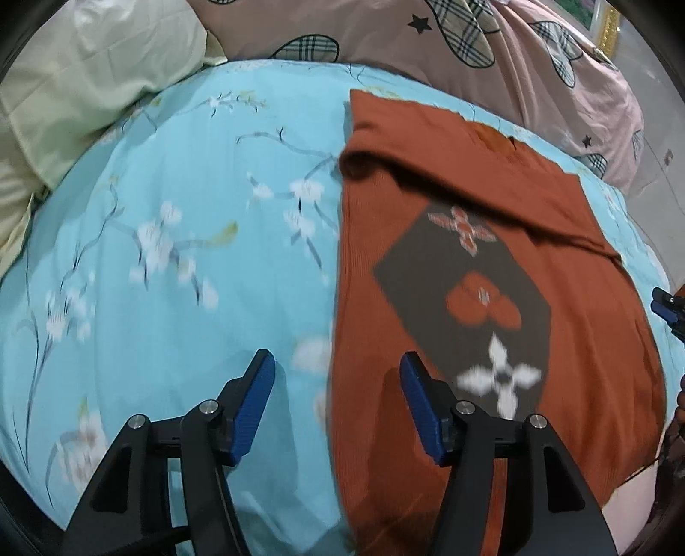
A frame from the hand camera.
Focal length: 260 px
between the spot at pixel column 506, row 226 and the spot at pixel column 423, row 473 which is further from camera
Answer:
The spot at pixel column 506, row 226
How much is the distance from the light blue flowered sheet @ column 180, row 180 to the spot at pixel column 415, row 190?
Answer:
0.204 m
